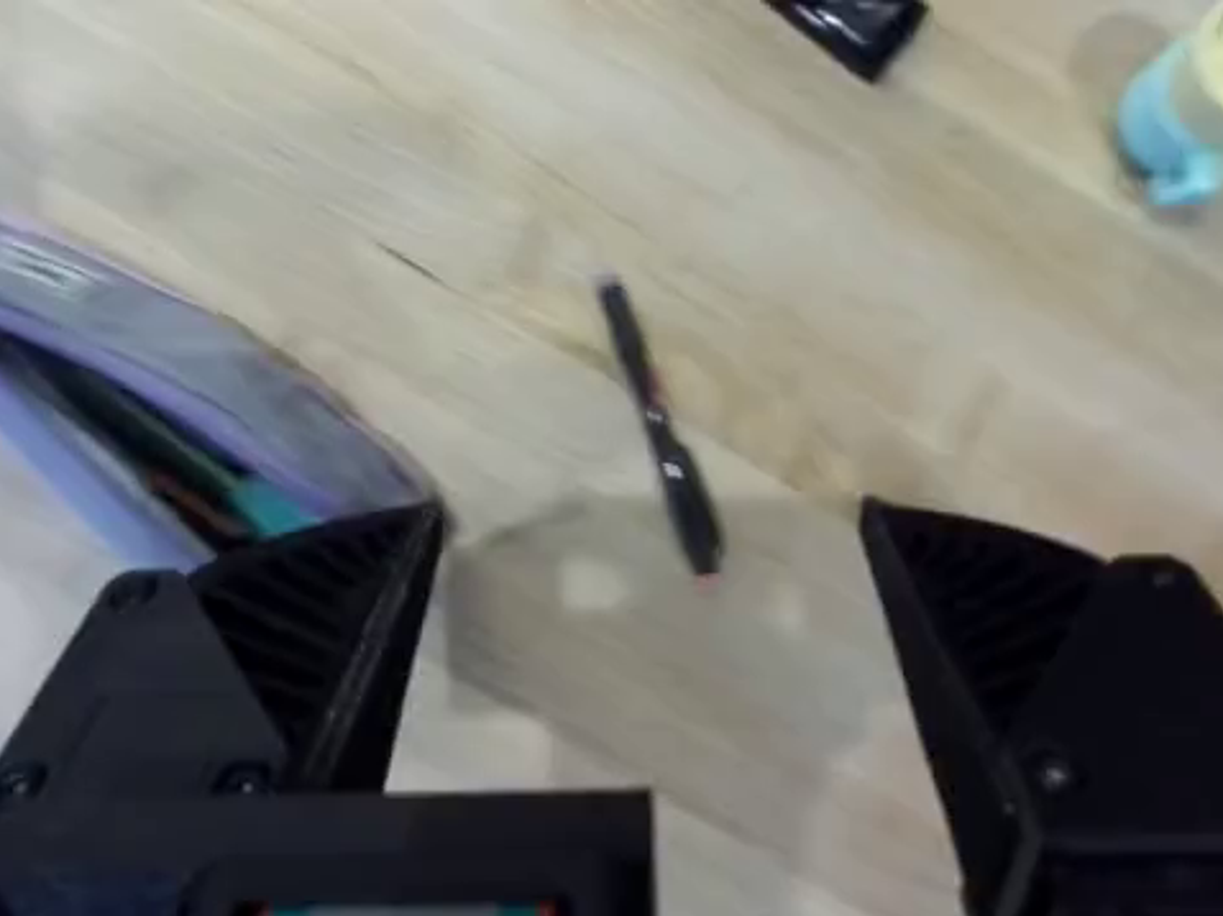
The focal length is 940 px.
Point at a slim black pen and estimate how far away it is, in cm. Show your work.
Pixel: (692, 513)
Opposite edges: (614, 280), (712, 574)
Span in the image = √((712 − 614)² + (574 − 280)²) = 310 px
True span ≈ 12.9 cm
Depth = focal length × true span / span in the image = 940 × 12.9 / 310 = 39.1 cm
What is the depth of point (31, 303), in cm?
29.6
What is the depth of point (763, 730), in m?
0.389
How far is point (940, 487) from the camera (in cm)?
40.5
